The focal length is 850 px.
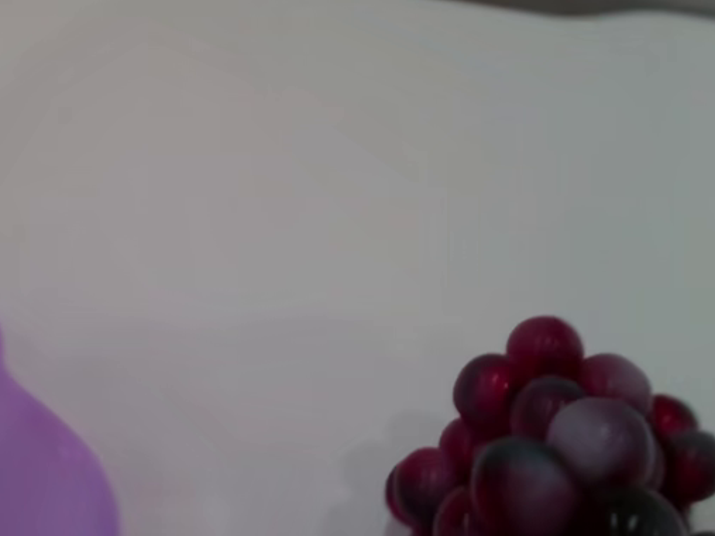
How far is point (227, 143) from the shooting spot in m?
0.369

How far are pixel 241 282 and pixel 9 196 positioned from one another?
108 millimetres

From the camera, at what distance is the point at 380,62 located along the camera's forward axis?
1.374 feet

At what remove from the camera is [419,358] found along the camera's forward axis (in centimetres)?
27.8

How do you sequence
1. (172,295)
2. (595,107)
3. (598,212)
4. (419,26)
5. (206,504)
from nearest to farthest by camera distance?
(206,504) < (172,295) < (598,212) < (595,107) < (419,26)

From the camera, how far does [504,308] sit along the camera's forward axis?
0.971ft

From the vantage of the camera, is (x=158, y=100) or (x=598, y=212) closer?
(x=598, y=212)

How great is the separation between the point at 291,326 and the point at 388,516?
78mm

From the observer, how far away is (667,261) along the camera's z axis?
0.316m

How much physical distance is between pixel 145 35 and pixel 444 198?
194 millimetres

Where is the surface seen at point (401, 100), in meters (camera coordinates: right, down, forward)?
(0.020, -0.077, 0.395)

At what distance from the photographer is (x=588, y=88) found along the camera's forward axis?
15.86 inches

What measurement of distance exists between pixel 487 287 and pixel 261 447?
10.2 cm

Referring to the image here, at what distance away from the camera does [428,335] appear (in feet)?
0.938

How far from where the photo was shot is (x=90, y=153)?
361 millimetres

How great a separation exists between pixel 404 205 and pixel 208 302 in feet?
0.297

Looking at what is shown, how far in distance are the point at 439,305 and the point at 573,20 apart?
0.712 ft

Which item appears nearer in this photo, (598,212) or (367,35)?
(598,212)

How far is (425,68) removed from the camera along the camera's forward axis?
16.36 inches

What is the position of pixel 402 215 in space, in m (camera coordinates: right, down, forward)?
(0.018, -0.021, 0.334)

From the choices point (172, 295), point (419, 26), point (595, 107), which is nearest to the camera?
point (172, 295)

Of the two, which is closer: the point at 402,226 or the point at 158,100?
the point at 402,226

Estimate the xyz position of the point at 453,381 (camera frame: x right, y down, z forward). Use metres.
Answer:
(0.030, 0.036, 0.271)
